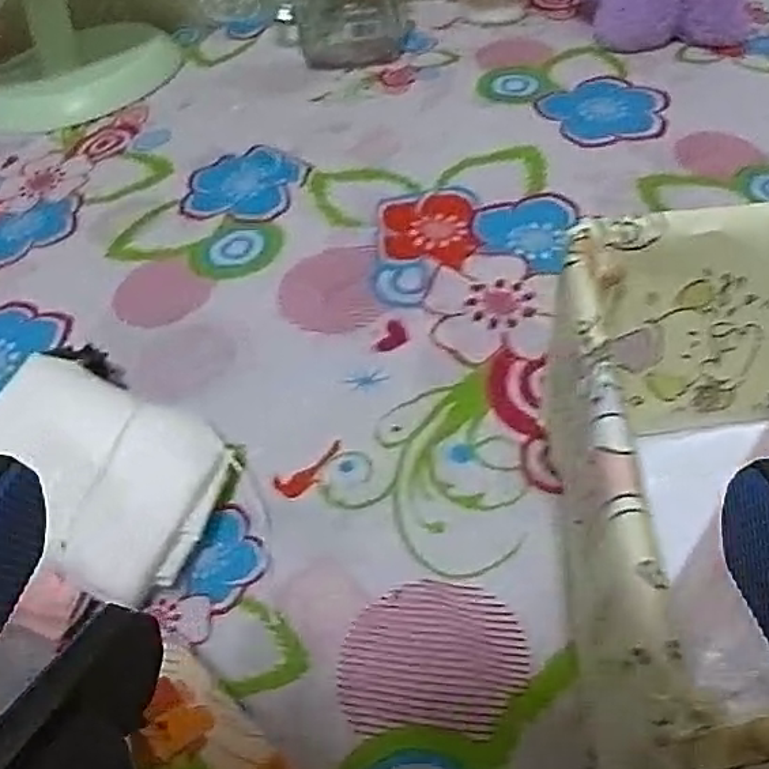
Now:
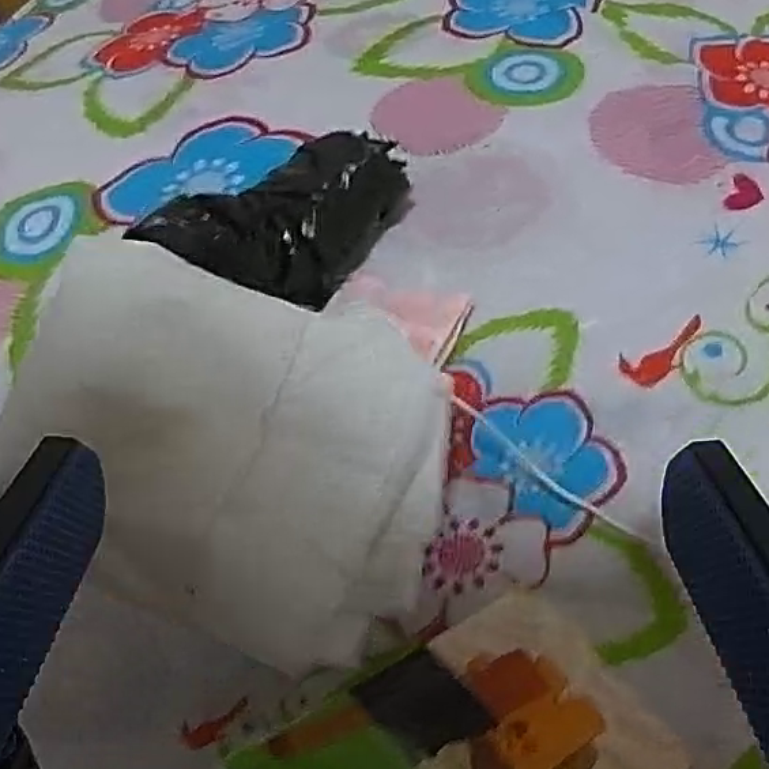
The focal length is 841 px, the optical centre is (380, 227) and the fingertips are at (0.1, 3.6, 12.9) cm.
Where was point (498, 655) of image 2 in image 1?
[158, 680]
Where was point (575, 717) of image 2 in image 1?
[195, 719]
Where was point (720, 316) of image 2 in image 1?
[355, 439]
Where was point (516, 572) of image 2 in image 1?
[188, 632]
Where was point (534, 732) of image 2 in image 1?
[170, 728]
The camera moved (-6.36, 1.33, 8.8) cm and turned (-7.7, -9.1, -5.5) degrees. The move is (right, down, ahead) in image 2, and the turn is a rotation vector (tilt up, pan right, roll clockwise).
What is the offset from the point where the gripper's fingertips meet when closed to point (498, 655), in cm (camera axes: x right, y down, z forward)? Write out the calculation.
Same point in image 1: (158, 680)
Lens distortion: too large to triangulate
Depth by eye ≈ 14.3 cm
Right of the camera ≈ 2.2 cm
Down from the camera ≈ 8.1 cm
From the fingertips = (right, down, depth) − fingertips = (2.2, 8.1, 14.3) − (0.1, 3.6, 12.9) = (2.1, 4.5, 1.4) cm
Between the fingers? no
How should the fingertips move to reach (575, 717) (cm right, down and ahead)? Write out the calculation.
Same point in image 1: (195, 719)
Lens distortion: too large to triangulate
Depth by eye ≈ 12.9 cm
Right of the camera ≈ 3.5 cm
Down from the camera ≈ 8.8 cm
From the fingertips = (right, down, depth) − fingertips = (3.5, 8.8, 12.9) − (0.1, 3.6, 12.9) = (3.4, 5.2, 0.0) cm
Between the fingers? no
